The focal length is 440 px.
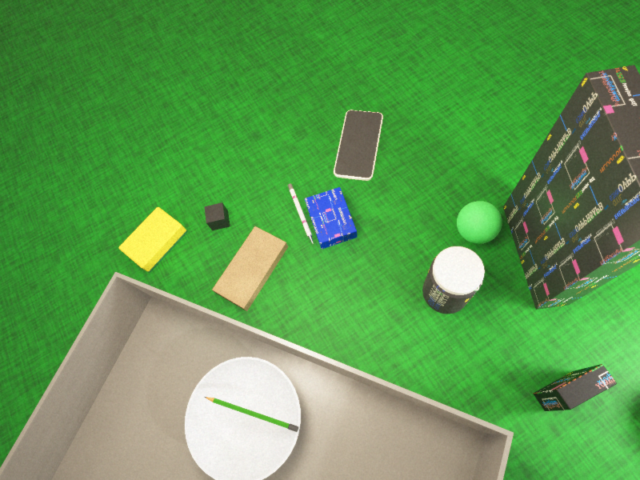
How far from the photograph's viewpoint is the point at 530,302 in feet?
2.316

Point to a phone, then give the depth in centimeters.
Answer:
[358, 145], 84.6 centimeters

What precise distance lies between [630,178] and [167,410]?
2.290 ft

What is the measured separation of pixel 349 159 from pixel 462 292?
0.356 m

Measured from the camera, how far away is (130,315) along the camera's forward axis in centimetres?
73.4

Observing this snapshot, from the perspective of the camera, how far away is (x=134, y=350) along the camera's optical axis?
2.434 ft

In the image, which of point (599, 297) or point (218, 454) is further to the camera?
point (599, 297)

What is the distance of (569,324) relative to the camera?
687 mm

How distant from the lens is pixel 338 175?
2.712ft

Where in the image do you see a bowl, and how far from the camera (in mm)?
(238, 434), 670 mm

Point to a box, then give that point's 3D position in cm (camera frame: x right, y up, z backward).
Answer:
(582, 193), at (31.2, 5.6, -51.7)

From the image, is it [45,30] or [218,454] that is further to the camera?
[45,30]

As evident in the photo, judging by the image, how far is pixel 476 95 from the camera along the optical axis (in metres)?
0.872

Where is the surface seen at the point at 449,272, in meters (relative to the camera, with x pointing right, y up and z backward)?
(0.182, -0.046, -0.612)

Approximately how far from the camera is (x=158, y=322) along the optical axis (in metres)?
0.757

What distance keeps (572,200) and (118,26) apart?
106.8 cm

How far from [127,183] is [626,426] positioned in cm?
94.7

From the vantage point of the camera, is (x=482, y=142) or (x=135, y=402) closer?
(x=135, y=402)

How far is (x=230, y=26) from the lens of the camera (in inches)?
40.14

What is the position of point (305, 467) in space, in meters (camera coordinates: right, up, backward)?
(-0.022, -0.338, -0.646)

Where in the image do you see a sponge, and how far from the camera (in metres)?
(153, 239), 0.788 metres
